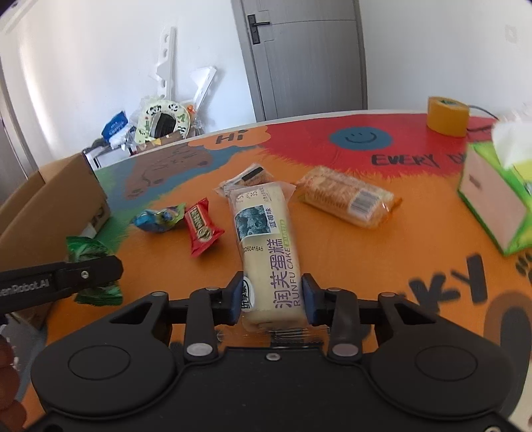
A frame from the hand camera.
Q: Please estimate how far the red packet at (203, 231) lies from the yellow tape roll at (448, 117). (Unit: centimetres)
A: About 39.0 cm
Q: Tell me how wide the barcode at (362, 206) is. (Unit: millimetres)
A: About 19 mm
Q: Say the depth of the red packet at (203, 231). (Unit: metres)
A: About 0.203 m
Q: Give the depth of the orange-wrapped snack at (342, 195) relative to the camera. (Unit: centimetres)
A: About 20.1 cm
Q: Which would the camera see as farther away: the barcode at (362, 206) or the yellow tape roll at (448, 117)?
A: The yellow tape roll
